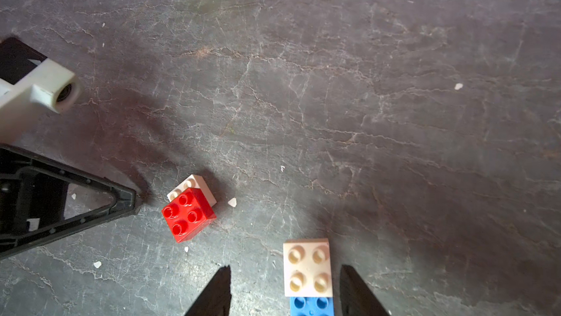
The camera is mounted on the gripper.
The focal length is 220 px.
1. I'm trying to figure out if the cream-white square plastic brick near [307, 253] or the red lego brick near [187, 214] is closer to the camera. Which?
The cream-white square plastic brick.
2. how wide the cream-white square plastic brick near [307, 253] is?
About 31 millimeters.
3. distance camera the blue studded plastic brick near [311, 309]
About 161 millimeters.
